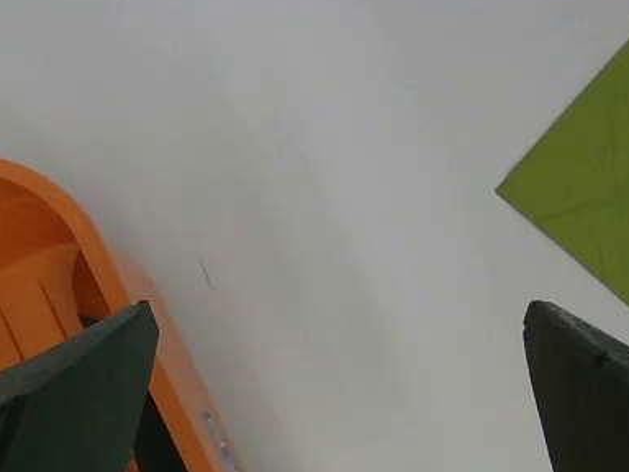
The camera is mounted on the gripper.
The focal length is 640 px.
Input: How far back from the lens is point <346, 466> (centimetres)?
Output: 43.0 centimetres
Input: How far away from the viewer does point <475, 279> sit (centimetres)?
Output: 44.6 centimetres
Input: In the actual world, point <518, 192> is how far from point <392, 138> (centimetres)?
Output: 9.9 centimetres
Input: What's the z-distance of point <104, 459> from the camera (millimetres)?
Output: 120 millimetres
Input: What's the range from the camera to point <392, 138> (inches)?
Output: 18.4 inches
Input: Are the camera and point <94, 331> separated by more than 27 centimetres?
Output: no
